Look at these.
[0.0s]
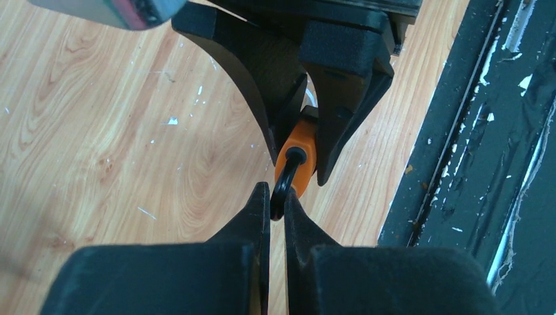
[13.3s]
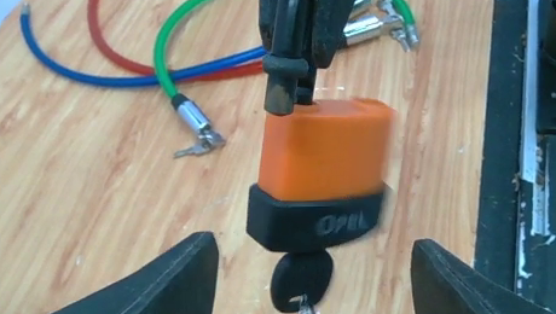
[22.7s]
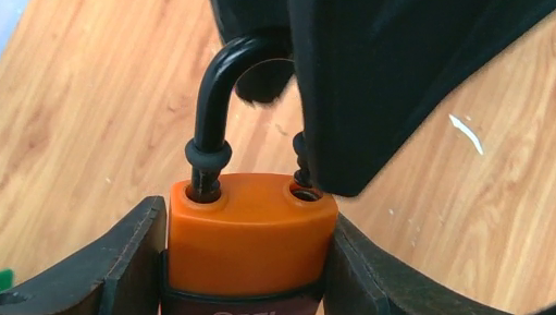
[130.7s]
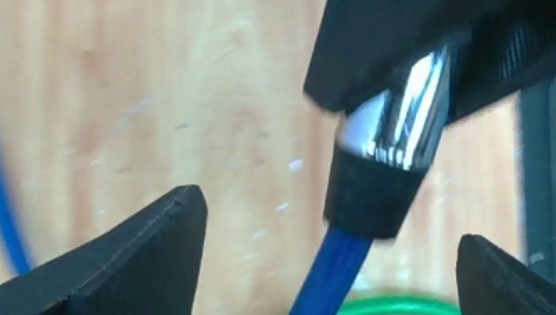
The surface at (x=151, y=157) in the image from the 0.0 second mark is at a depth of 0.282 m.
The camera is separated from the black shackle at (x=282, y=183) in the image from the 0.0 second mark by 0.134 m.
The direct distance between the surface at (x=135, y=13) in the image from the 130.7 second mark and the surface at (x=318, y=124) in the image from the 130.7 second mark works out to 0.130 m.
